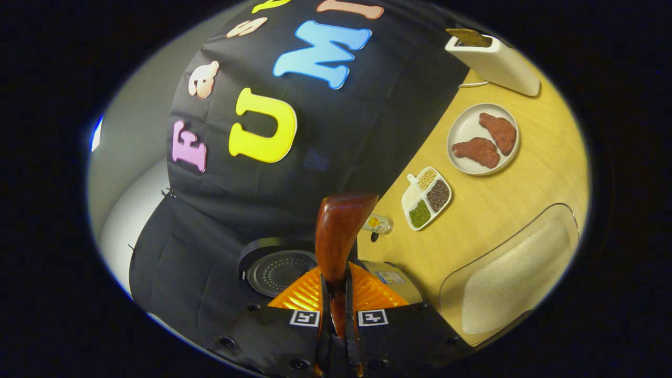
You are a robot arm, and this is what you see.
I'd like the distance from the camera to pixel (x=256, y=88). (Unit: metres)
0.511 metres
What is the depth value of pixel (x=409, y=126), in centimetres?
56.5 centimetres
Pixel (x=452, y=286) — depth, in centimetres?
22.4 centimetres
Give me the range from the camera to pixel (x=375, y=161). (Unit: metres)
0.657 metres
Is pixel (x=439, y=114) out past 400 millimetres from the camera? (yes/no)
yes
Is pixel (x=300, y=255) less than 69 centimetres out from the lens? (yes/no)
yes
